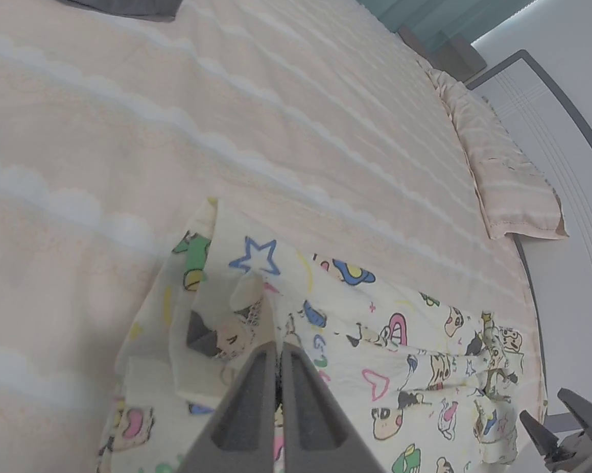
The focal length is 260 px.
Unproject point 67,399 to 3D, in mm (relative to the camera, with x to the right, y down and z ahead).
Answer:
(-91, 69, 76)

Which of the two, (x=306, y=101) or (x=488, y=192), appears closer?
(x=306, y=101)

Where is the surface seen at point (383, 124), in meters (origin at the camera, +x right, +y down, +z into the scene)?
(0.130, -0.162, 0.356)

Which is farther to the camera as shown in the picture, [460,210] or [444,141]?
[444,141]

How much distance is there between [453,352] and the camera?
0.269 m

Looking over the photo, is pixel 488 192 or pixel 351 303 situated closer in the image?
pixel 351 303

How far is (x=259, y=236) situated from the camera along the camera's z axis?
13.7 cm

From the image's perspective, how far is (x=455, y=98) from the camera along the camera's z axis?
0.749 m

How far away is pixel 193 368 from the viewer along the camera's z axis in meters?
0.104

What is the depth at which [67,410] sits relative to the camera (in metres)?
0.074

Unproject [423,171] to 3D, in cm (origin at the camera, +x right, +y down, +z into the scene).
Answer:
(20.1, -9.8, 38.6)

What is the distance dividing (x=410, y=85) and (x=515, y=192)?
40.6cm

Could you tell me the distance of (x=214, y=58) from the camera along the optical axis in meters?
0.186

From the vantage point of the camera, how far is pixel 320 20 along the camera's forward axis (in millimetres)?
385

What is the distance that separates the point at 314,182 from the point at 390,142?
0.646 feet

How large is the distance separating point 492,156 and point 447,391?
0.689 meters

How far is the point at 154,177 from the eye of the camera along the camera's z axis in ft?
0.423

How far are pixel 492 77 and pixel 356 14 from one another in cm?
87.2

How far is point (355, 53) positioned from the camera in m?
0.418

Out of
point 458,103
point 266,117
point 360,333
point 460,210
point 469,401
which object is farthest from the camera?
point 458,103

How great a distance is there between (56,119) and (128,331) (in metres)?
0.117

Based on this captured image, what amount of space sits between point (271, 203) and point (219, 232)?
0.192ft

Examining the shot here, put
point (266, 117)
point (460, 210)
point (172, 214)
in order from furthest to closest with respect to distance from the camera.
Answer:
point (460, 210) > point (266, 117) > point (172, 214)
